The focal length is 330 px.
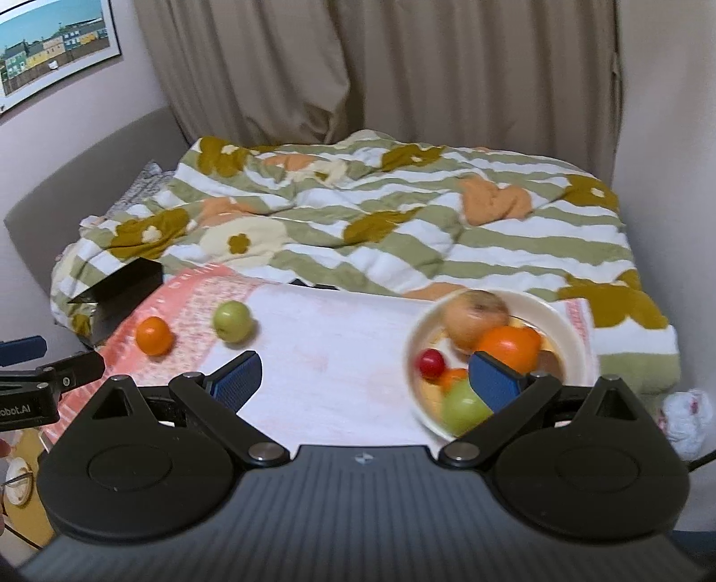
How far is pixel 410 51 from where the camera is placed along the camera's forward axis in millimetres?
1137

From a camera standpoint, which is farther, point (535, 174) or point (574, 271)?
point (535, 174)

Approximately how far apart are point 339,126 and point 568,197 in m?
1.00

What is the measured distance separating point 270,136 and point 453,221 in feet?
3.50

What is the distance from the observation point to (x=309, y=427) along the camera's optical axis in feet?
1.05

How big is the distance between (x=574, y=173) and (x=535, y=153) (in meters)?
0.34

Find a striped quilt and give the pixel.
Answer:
(402, 215)

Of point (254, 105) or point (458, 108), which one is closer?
point (458, 108)

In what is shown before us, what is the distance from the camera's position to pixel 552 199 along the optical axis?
0.86 m

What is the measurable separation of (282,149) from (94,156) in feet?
3.01

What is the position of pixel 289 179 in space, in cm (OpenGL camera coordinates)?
(-24.7, 33.0, -110.1)

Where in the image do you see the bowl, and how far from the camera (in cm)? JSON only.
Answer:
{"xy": [568, 331], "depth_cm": 31.7}

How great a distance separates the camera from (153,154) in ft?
4.60

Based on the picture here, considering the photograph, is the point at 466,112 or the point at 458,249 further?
the point at 466,112

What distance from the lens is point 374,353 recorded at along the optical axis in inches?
15.00

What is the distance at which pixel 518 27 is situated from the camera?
2.938 feet

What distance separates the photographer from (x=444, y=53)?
3.587 ft

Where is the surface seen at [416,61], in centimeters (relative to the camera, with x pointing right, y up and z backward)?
(22.5, 88.1, -116.1)

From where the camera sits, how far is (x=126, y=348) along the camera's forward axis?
0.43 meters
